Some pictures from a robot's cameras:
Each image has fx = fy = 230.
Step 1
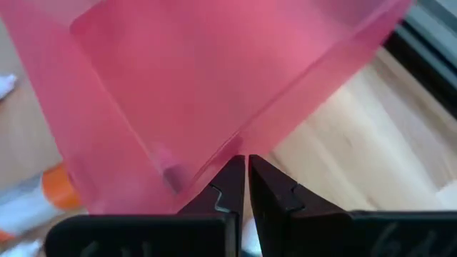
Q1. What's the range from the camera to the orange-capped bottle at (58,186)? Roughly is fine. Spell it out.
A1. sixteen centimetres

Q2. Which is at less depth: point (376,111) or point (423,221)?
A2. point (423,221)

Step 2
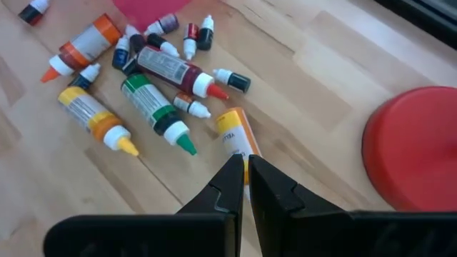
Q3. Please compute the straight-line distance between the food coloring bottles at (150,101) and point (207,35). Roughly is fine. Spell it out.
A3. eleven centimetres

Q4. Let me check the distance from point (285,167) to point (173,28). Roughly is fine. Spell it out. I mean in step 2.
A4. twenty-four centimetres

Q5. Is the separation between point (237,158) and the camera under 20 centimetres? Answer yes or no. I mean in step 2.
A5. yes

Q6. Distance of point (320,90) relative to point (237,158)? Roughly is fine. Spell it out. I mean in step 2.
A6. twenty-two centimetres

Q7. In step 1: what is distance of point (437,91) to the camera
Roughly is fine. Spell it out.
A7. eighteen centimetres

